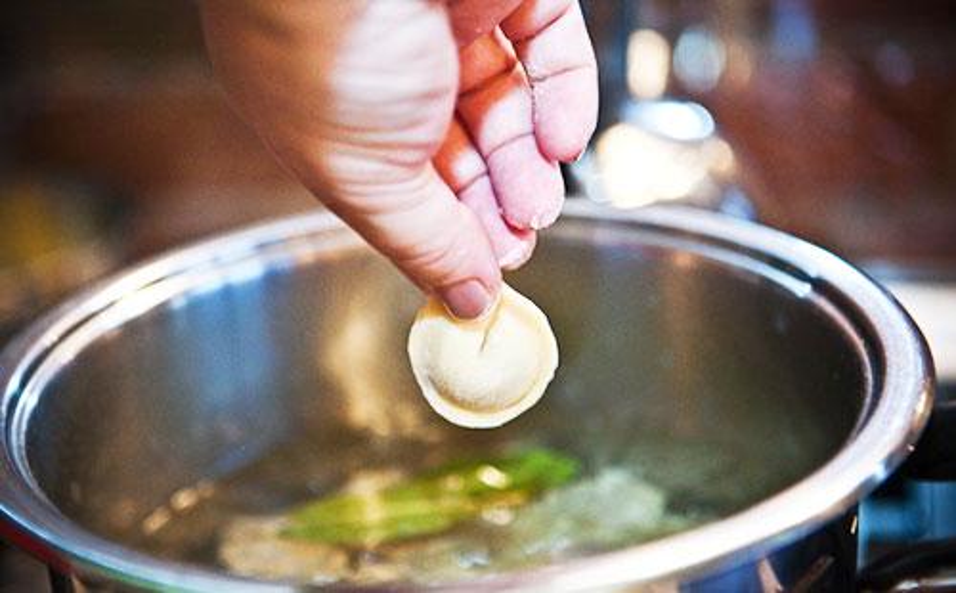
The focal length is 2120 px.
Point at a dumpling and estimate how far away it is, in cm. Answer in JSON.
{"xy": [482, 360], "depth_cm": 50.2}
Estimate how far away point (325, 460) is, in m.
0.62
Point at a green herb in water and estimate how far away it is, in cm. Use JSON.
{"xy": [431, 500], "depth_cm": 61.1}
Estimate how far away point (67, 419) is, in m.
0.56
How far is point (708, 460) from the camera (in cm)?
59.8
